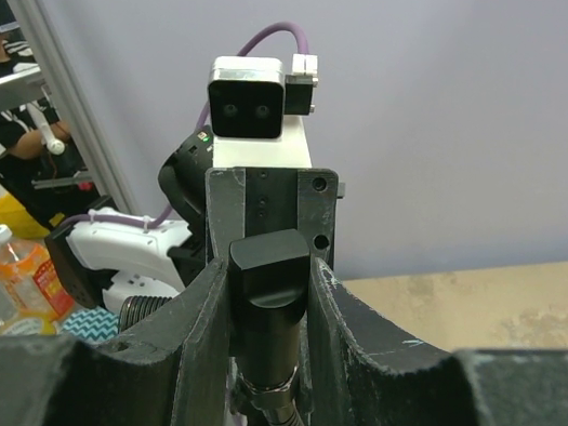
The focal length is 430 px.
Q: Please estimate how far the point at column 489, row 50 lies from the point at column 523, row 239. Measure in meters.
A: About 0.334 meters.
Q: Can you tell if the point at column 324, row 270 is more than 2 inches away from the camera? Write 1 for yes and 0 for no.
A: 1
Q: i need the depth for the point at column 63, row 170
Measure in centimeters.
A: About 141.8 centimeters.
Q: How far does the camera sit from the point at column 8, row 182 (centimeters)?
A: About 153.6 centimeters.
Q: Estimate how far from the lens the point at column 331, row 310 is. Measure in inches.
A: About 3.7 inches.
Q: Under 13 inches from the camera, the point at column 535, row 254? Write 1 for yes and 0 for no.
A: 0
